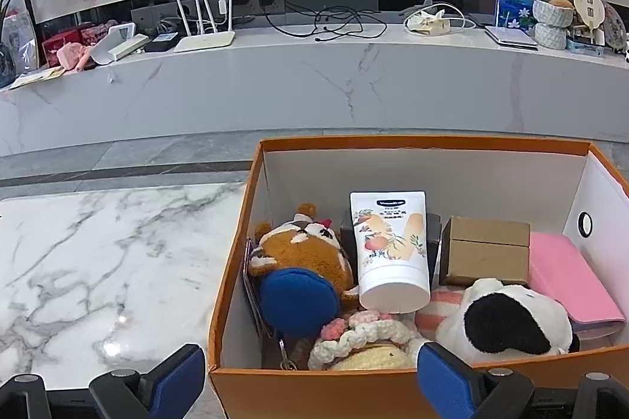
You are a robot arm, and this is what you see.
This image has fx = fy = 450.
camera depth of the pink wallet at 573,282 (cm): 30.4
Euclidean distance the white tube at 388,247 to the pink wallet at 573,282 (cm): 16.2
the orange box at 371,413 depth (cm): 20.9
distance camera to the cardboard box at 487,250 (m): 0.284
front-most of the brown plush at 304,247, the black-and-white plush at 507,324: black-and-white plush
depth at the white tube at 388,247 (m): 0.273
